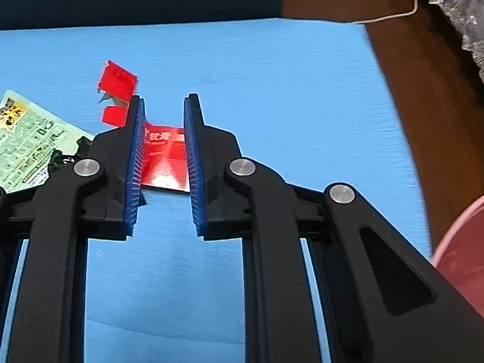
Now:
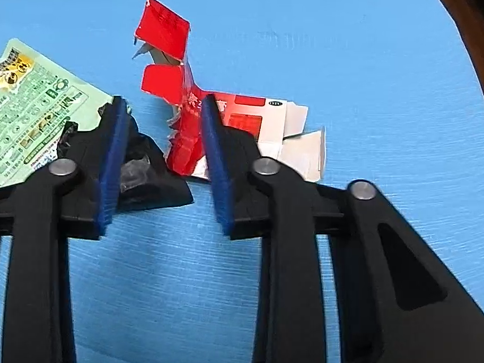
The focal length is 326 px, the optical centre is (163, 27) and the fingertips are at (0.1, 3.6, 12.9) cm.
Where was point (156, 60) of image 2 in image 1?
[115, 105]
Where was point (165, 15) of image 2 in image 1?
[119, 72]
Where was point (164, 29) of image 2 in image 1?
[119, 82]
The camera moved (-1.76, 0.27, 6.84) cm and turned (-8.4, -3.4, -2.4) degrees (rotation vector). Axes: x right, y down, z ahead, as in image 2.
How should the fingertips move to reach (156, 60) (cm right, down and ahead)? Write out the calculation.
In image 1: (115, 105)
Lens distortion: small
With the camera's turn undone = (115, 105) rotated by (8.4, 3.4, 2.4) degrees = (133, 54)
Disparity in x = 133 - 156 = -23 px
Pixels from centre = 133 - 163 = -30 px
Depth = (focal length · move right - pixels from centre · move ahead) / disparity = (326 · (-1.76) - (-30) · 6.84) / (-23) = (-573.76 - (-205.2)) / (-23) = -368.56 / (-23) = 16.0 cm
Right of the camera = (x - centre x) · depth / focal length = (156 - 163) · 16.0 / 326 = -0.3 cm
Down from the camera = (y - centre y) · depth / focal length = (60 - 27) · 16.0 / 326 = 1.6 cm
Offset = (right, down, depth) - fingertips = (-0.3, 1.6, 16.0) - (0.1, 3.6, 12.9) = (-0.4, -2.0, 3.1) cm
Between the fingers? no
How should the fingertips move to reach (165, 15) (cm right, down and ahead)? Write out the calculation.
In image 1: (119, 72)
Lens distortion: small
With the camera's turn undone = (119, 72) rotated by (8.4, 3.4, 2.4) degrees = (138, 22)
Disparity in x = 138 - 165 = -27 px
Pixels from centre = 138 - 163 = -25 px
Depth = (focal length · move right - pixels from centre · move ahead) / disparity = (326 · (-1.76) - (-25) · 6.84) / (-27) = (-573.76 - (-171)) / (-27) = -402.76 / (-27) = 14.9 cm
Right of the camera = (x - centre x) · depth / focal length = (165 - 163) · 14.9 / 326 = 0.1 cm
Down from the camera = (y - centre y) · depth / focal length = (15 - 27) · 14.9 / 326 = -0.5 cm
Offset = (right, down, depth) - fingertips = (0.1, -0.5, 14.9) - (0.1, 3.6, 12.9) = (0.0, -4.1, 2.0) cm
Between the fingers? no
